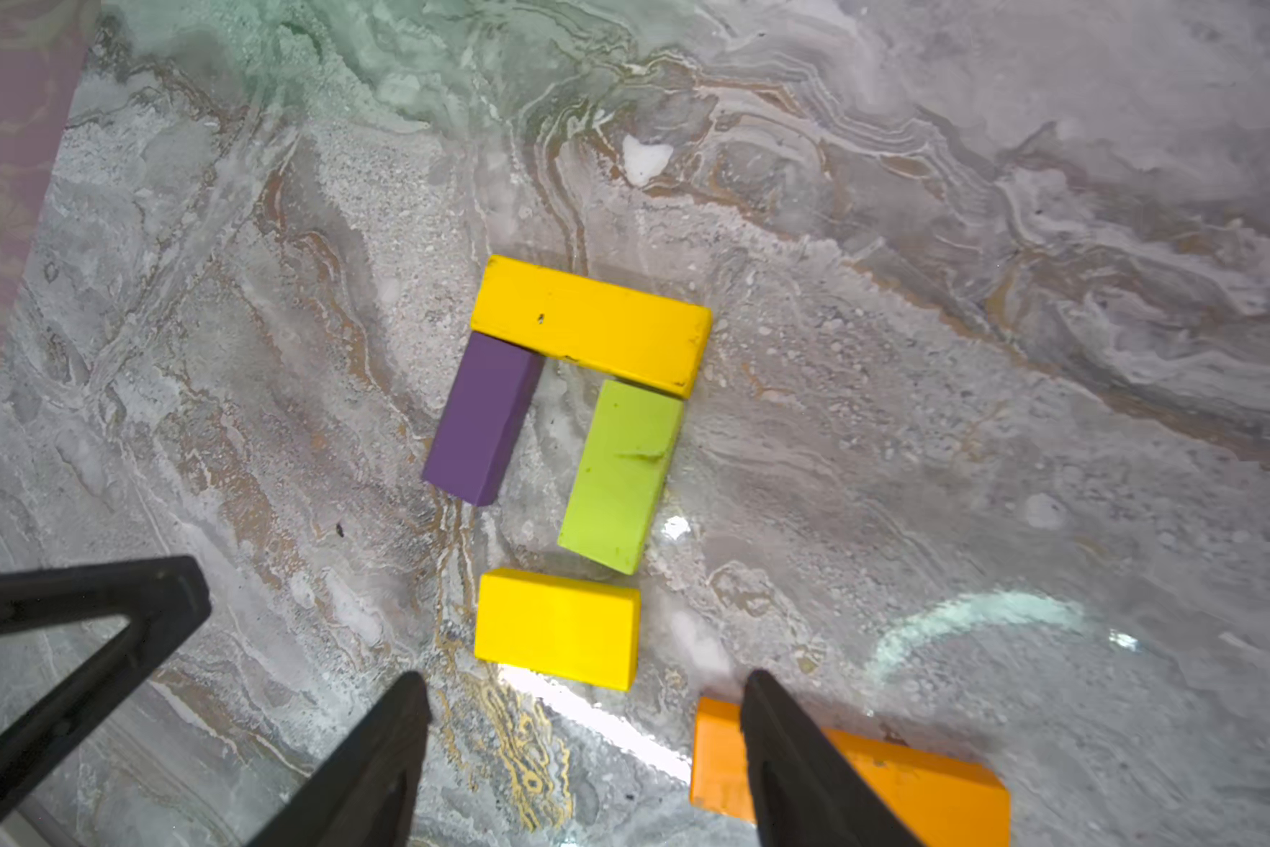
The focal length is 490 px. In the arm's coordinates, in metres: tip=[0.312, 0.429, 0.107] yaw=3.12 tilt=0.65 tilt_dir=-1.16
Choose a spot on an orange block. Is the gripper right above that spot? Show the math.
Orange block: at (946, 796)
Going straight down, the gripper lands at: (655, 599)
Error right in the image ≈ 0.086 m
Error up in the image ≈ -0.043 m
Image right, in the arm's axes = (cos(yaw), sin(yaw)) = (cos(3.12), sin(3.12)) = (-1.000, 0.022)
Image up, in the arm's axes = (-sin(yaw), cos(yaw)) = (-0.022, -1.000)
Move = error right * image right + error up * image up = 0.086 * (-1.000, 0.022) + (-0.043) * (-0.022, -1.000) = (-0.085, 0.045) m
New position = tip + move = (0.312, 0.429) + (-0.085, 0.045) = (0.227, 0.474) m
Length of the move = sqrt((-0.085)^2 + 0.045^2) = 0.096 m
Lined up (within 0.02 m)? 0.096 >= 0.02, so no
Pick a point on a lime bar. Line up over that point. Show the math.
Lime bar: at (633, 430)
Going straight down, the gripper lands at: (655, 599)
Error right in the image ≈ -0.005 m
Error up in the image ≈ 0.058 m
Image right, in the arm's axes = (cos(yaw), sin(yaw)) = (cos(3.12), sin(3.12)) = (-1.000, 0.022)
Image up, in the arm's axes = (-sin(yaw), cos(yaw)) = (-0.022, -1.000)
Move = error right * image right + error up * image up = -0.005 * (-1.000, 0.022) + 0.058 * (-0.022, -1.000) = (0.004, -0.058) m
New position = tip + move = (0.312, 0.429) + (0.004, -0.058) = (0.316, 0.371) m
Length of the move = sqrt(0.004^2 + (-0.058)^2) = 0.058 m
Lined up already (within 0.02 m)? 0.058 >= 0.02, so no
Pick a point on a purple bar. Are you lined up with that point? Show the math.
Purple bar: at (500, 370)
Going straight down, the gripper lands at: (655, 599)
Error right in the image ≈ -0.058 m
Error up in the image ≈ 0.081 m
Image right, in the arm's axes = (cos(yaw), sin(yaw)) = (cos(3.12), sin(3.12)) = (-1.000, 0.022)
Image up, in the arm's axes = (-sin(yaw), cos(yaw)) = (-0.022, -1.000)
Move = error right * image right + error up * image up = -0.058 * (-1.000, 0.022) + 0.081 * (-0.022, -1.000) = (0.056, -0.082) m
New position = tip + move = (0.312, 0.429) + (0.056, -0.082) = (0.368, 0.347) m
Length of the move = sqrt(0.056^2 + (-0.082)^2) = 0.099 m
Lined up (within 0.02 m)? 0.099 >= 0.02, so no
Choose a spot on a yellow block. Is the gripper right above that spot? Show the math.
Yellow block: at (619, 331)
Going straight down, the gripper lands at: (655, 599)
Error right in the image ≈ -0.010 m
Error up in the image ≈ 0.092 m
Image right, in the arm's axes = (cos(yaw), sin(yaw)) = (cos(3.12), sin(3.12)) = (-1.000, 0.022)
Image up, in the arm's axes = (-sin(yaw), cos(yaw)) = (-0.022, -1.000)
Move = error right * image right + error up * image up = -0.010 * (-1.000, 0.022) + 0.092 * (-0.022, -1.000) = (0.008, -0.092) m
New position = tip + move = (0.312, 0.429) + (0.008, -0.092) = (0.320, 0.337) m
Length of the move = sqrt(0.008^2 + (-0.092)^2) = 0.092 m
Lined up (within 0.02 m)? 0.092 >= 0.02, so no
